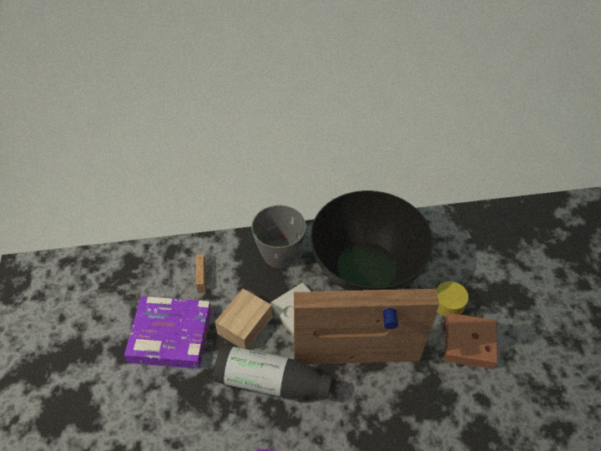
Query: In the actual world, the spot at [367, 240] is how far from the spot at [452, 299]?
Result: 17.0 cm
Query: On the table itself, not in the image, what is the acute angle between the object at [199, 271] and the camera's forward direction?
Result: 6 degrees
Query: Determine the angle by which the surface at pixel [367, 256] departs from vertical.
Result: 90 degrees
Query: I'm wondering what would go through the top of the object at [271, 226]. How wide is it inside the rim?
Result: 7.9 cm
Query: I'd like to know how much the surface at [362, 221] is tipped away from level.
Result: 55 degrees
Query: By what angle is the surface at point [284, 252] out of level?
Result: 82 degrees
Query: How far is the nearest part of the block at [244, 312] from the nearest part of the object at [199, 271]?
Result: 5.8 cm
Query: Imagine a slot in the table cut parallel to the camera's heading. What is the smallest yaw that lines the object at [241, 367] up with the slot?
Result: 77 degrees
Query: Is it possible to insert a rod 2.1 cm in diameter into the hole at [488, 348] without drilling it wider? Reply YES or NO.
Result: NO
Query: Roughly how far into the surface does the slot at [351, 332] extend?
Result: 0.6 cm
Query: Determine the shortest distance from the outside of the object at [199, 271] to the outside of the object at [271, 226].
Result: 8.4 cm
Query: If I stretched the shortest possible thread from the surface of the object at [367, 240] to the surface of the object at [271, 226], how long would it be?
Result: 1.0 cm
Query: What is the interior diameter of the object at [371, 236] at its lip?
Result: 17.7 cm
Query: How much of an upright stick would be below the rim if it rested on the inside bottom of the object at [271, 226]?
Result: 6.9 cm
